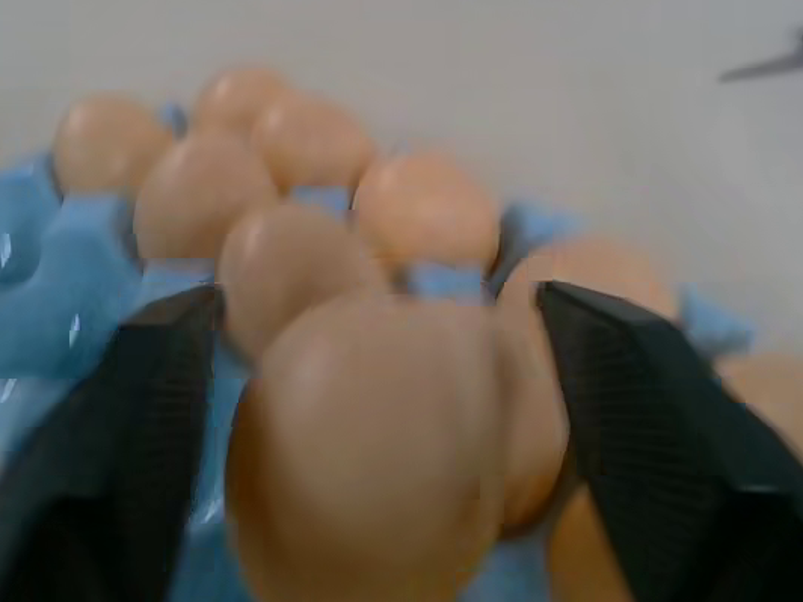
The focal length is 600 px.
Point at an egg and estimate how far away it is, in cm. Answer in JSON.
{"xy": [364, 469], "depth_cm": 7.7}
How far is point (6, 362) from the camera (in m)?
0.137
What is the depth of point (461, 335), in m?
0.092
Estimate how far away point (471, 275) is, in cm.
16.9
